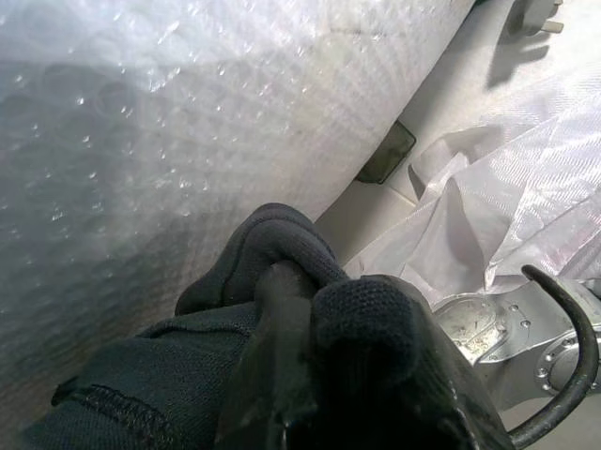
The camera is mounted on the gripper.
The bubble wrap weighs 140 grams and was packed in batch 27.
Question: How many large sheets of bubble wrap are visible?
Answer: There is one large area of bubble wrap visible.

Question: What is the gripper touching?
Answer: It appears to be touching dark, knitted-looking fabric.

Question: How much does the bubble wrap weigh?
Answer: The bubble wrap weighs 140 grams.

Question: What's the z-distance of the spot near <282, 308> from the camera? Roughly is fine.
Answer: roughly 78 millimeters

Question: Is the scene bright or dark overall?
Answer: Bright

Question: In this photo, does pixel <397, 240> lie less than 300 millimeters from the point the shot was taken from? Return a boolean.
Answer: false

